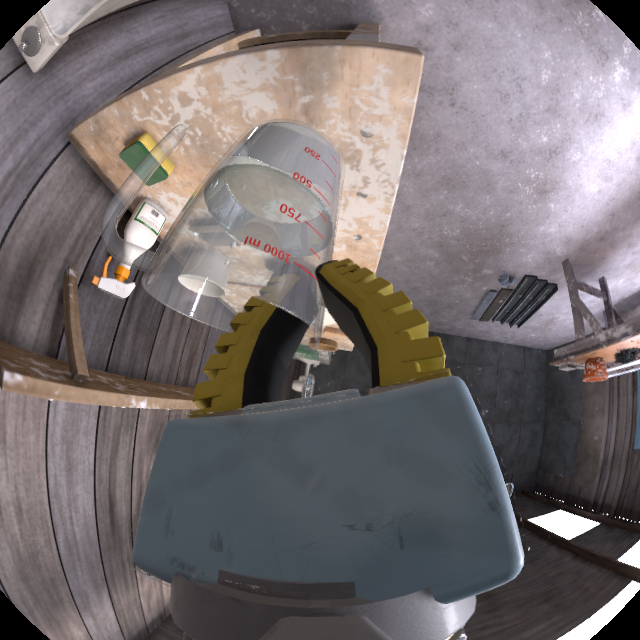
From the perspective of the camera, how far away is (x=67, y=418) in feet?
1.111

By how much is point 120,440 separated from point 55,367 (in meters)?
0.387

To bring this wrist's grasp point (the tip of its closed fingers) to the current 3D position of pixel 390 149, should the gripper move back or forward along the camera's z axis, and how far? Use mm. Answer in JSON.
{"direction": "forward", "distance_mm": 136}

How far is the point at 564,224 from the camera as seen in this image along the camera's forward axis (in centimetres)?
102.8

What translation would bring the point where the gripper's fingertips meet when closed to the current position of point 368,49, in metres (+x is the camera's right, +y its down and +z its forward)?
(0.052, -0.261, 0.007)

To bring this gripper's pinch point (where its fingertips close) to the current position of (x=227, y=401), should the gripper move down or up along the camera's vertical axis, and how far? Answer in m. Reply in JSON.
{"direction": "down", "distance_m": 0.042}

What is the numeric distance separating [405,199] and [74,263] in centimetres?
159.0

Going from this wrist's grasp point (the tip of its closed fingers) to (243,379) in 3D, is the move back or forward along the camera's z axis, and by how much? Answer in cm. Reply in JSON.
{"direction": "back", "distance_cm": 5.7}

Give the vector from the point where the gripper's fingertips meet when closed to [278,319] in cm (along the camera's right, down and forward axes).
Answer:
(-1.6, 1.6, -2.9)

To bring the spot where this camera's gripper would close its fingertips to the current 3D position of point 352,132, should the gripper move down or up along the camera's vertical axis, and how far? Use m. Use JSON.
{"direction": "up", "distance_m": 0.226}

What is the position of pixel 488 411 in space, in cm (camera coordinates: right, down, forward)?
(259.2, 140.8, 310.2)

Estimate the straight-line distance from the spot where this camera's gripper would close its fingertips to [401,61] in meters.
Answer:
0.267

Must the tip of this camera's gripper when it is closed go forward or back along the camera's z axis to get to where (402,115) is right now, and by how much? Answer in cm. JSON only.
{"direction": "forward", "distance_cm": 8.1}

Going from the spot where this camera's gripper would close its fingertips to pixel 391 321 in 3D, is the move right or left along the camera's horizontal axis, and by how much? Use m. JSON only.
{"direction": "right", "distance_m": 0.026}

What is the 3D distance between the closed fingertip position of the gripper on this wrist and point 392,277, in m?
2.326

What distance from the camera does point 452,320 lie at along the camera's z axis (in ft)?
9.873

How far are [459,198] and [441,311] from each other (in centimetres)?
182.8

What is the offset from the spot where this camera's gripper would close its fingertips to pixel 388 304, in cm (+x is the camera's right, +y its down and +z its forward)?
(2.7, 1.1, -5.1)

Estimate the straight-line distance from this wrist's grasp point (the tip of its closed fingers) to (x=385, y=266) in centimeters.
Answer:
215.9

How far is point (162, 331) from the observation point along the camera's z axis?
0.708m
